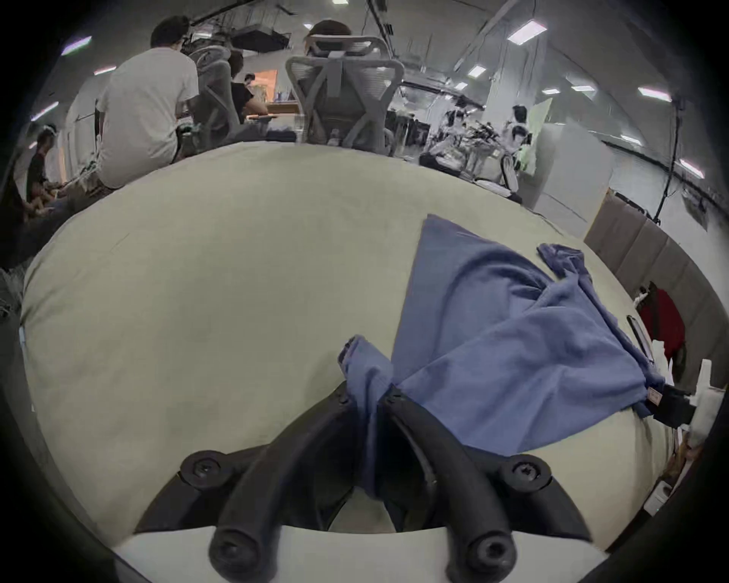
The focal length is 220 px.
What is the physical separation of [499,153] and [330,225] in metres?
3.15

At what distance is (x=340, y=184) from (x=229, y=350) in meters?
0.37

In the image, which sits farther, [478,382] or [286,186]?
[286,186]

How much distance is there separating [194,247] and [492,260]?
1.163 feet

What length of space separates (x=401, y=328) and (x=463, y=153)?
159.92 inches

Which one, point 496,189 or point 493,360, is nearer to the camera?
point 493,360

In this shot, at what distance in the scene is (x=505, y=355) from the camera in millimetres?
137

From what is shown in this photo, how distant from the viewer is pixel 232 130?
916 millimetres

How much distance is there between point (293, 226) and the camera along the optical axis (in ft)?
0.80

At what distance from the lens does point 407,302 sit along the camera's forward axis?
0.590 feet

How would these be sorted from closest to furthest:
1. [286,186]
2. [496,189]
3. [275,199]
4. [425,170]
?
[275,199] → [286,186] → [425,170] → [496,189]

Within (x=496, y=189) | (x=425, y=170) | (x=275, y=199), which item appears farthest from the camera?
(x=496, y=189)

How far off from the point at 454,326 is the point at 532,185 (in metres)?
3.57

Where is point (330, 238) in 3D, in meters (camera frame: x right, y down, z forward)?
(-0.038, -0.059, 0.233)

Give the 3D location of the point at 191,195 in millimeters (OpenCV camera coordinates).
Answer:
(-320, -178, 288)

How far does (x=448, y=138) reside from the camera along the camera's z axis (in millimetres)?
2696

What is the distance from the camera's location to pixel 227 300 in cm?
15.0

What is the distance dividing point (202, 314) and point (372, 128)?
3.584 ft

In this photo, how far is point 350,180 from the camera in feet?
1.37

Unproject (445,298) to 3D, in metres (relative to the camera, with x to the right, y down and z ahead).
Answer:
(0.069, 0.006, 0.180)

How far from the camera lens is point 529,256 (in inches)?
13.10

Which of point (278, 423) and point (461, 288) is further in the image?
point (461, 288)

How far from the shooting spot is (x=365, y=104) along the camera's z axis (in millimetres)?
714
